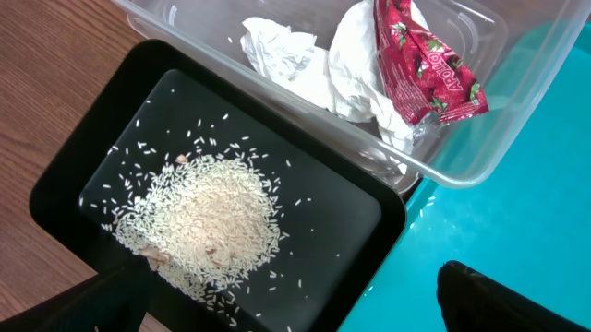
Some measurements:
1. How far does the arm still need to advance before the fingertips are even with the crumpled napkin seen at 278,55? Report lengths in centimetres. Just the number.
16.0
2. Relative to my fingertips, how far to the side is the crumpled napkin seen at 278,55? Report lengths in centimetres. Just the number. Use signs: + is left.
1.3
